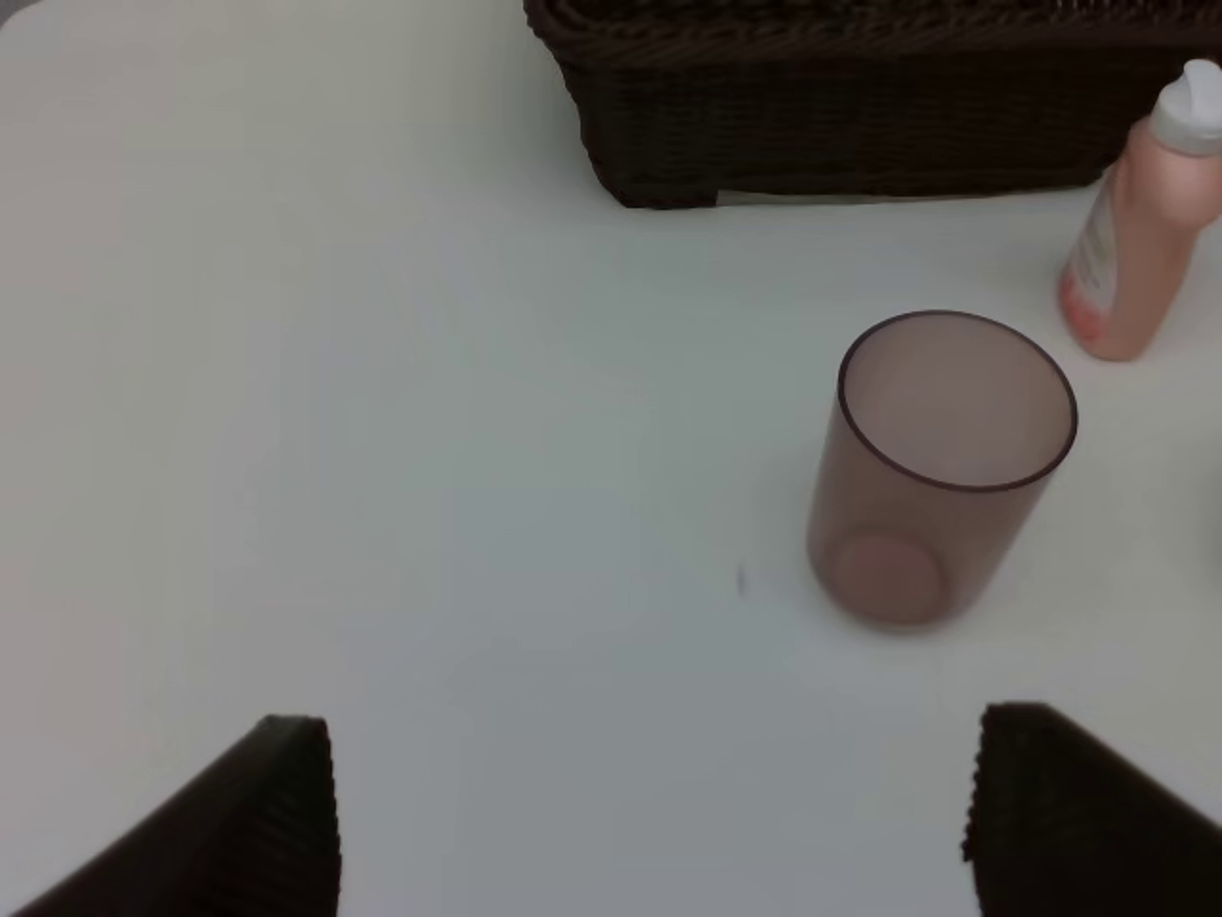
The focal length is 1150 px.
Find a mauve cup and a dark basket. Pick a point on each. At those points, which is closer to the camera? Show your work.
Mauve cup: pixel (951, 430), depth: about 37.7 cm
Dark basket: pixel (707, 96), depth: about 46.8 cm
Comparison: 37.7 < 46.8
Closer: mauve cup
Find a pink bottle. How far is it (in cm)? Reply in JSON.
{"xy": [1159, 195], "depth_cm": 41.9}
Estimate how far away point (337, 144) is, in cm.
55.3
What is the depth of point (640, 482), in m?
0.441
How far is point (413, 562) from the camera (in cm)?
41.9
